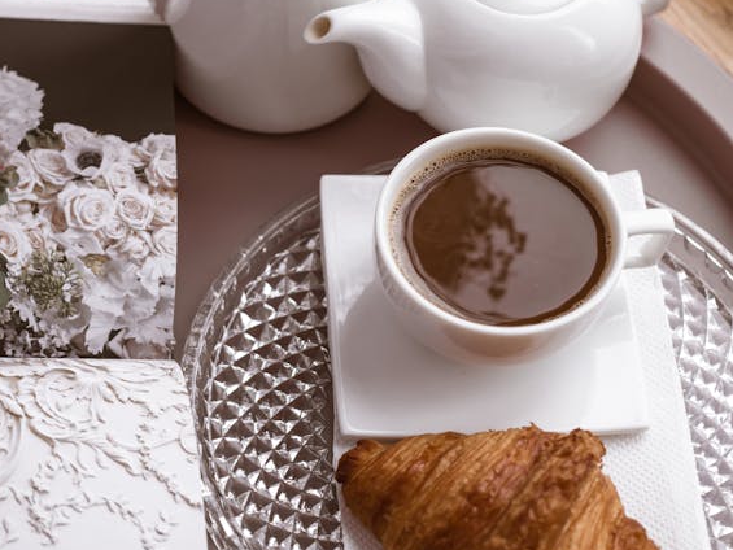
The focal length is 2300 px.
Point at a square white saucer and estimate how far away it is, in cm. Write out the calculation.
Position in the image: (440, 383)
Opposite edges: (330, 301), (644, 427)
Apparent size = sqrt((644 - 330)**2 + (427 - 301)**2) = 338 px
True size ~ 15.2 cm
Depth = focal length * true size / apparent size = 2300 * 15.2 / 338 = 103.4 cm
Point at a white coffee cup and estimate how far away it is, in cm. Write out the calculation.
Position in the image: (506, 336)
Opposite edges: (378, 261), (672, 231)
Apparent size = sqrt((672 - 378)**2 + (261 - 231)**2) = 296 px
True size ~ 13.1 cm
Depth = focal length * true size / apparent size = 2300 * 13.1 / 296 = 101.8 cm
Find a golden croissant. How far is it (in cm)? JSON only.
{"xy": [513, 545], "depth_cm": 94.3}
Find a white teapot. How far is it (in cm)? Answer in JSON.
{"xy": [509, 17], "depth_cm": 105.7}
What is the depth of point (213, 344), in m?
1.063
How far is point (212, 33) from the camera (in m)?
1.112
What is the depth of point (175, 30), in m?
1.136
